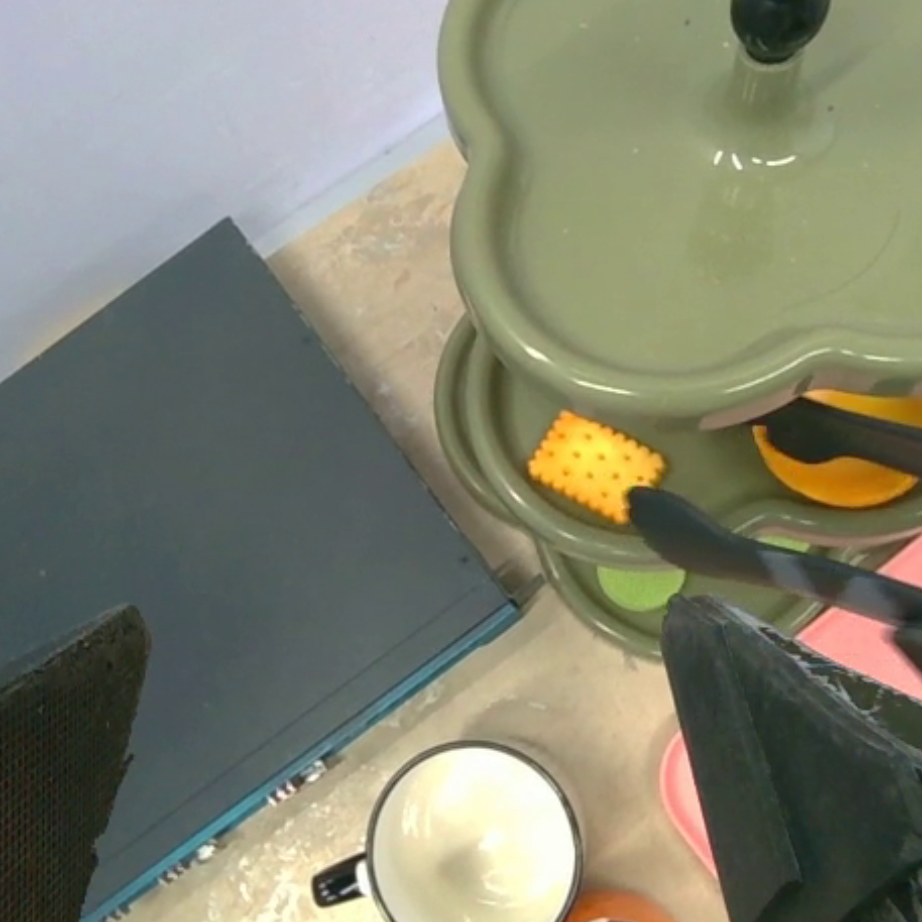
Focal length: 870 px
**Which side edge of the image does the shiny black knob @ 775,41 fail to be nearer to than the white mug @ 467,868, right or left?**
left

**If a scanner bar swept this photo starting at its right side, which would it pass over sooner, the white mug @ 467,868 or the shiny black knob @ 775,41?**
the shiny black knob

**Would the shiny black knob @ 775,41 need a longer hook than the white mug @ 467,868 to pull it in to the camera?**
no

